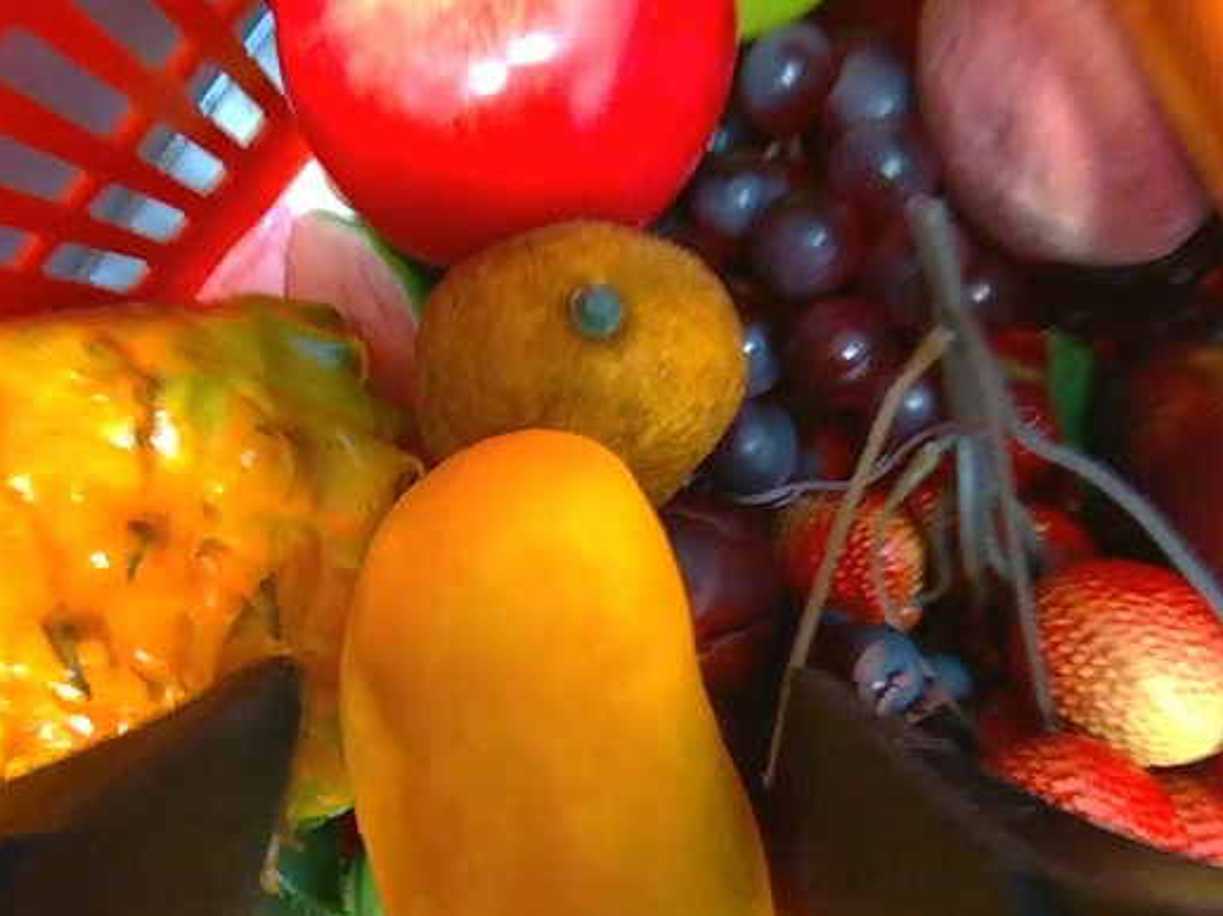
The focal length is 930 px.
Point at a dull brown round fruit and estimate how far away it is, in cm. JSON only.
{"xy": [585, 346], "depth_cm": 12.9}
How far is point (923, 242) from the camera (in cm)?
16.7
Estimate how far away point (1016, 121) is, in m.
0.16
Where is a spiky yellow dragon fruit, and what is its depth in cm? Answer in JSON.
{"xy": [86, 521], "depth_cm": 13.0}
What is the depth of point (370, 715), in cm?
11.9
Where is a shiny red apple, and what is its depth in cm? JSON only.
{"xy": [500, 107], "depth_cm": 13.0}
